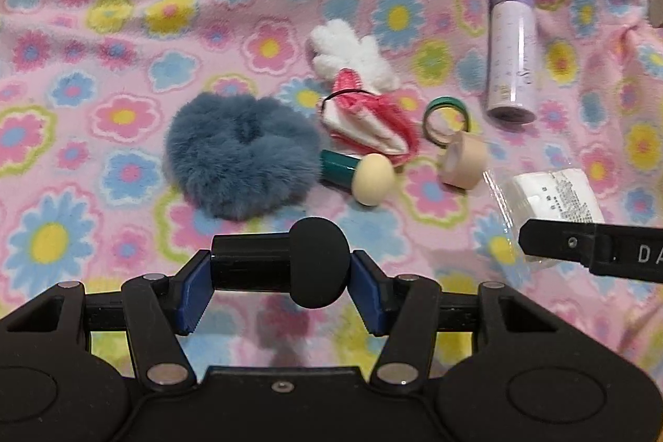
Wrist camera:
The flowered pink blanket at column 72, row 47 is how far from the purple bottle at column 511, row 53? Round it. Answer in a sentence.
Measured in 3D, the distance from the purple bottle to the flowered pink blanket is 48 cm.
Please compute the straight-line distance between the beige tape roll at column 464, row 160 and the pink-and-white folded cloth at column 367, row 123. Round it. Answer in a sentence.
The beige tape roll and the pink-and-white folded cloth sit about 9 cm from each other.
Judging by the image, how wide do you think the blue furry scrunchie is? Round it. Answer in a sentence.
The blue furry scrunchie is approximately 10 cm in width.
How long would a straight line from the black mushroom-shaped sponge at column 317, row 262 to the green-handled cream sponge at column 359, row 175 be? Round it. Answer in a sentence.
The distance separating the black mushroom-shaped sponge at column 317, row 262 and the green-handled cream sponge at column 359, row 175 is roughly 14 cm.
